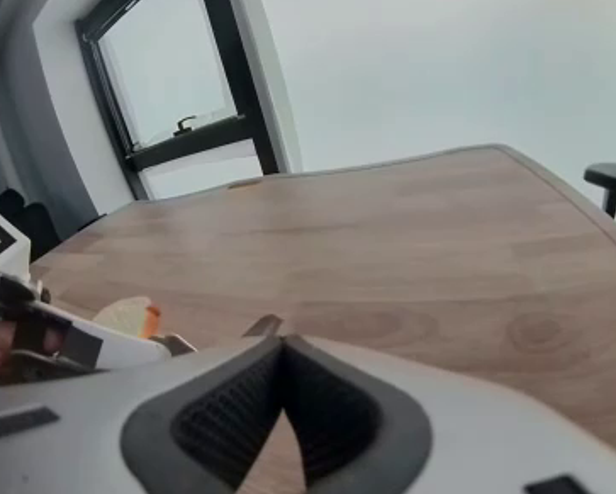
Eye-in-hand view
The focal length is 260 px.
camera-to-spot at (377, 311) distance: 23.5cm.
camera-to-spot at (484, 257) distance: 25.3cm.
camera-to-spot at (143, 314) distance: 25.9cm.
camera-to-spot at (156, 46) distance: 83.3cm.
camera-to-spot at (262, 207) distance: 52.2cm.
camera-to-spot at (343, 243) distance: 34.3cm.
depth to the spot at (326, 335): 22.6cm.
